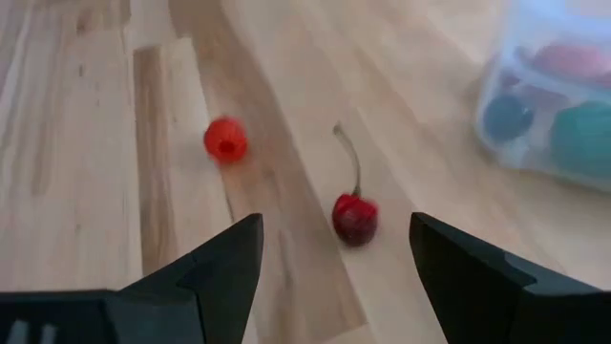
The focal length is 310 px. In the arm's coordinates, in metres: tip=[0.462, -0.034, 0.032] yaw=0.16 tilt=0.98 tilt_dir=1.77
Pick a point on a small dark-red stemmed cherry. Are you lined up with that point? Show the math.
Small dark-red stemmed cherry: at (355, 219)
Where the gripper would land if lowered vertically: (340, 261)
Offset right in the picture: about 0.007 m
Offset up in the picture: about 0.014 m
Picture right, in the arm's axes = (cos(yaw), sin(yaw)) = (cos(0.16), sin(0.16)) = (0.987, 0.159)
Picture up, in the arm's axes = (-sin(yaw), cos(yaw)) = (-0.159, 0.987)
Move = offset right * picture right + offset up * picture up = 0.007 * (0.987, 0.159) + 0.014 * (-0.159, 0.987) = (0.005, 0.015) m
New position = tip + move = (0.462, -0.034) + (0.005, 0.015) = (0.467, -0.019) m
Distance to move = sqrt(0.005^2 + 0.015^2) = 0.016 m
Lined up (within 0.02 m)? 0.016 < 0.02, so yes
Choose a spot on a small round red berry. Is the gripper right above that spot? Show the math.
Small round red berry: at (226, 140)
Where the gripper would land if lowered vertically: (340, 261)
Offset right in the picture: about -0.056 m
Offset up in the picture: about 0.058 m
Picture right, in the arm's axes = (cos(yaw), sin(yaw)) = (cos(0.16), sin(0.16)) = (0.987, 0.159)
Picture up, in the arm's axes = (-sin(yaw), cos(yaw)) = (-0.159, 0.987)
Move = offset right * picture right + offset up * picture up = -0.056 * (0.987, 0.159) + 0.058 * (-0.159, 0.987) = (-0.064, 0.048) m
New position = tip + move = (0.462, -0.034) + (-0.064, 0.048) = (0.398, 0.014) m
Distance to move = sqrt((-0.064)^2 + 0.048^2) = 0.080 m
Lined up (within 0.02 m)? 0.080 >= 0.02, so no
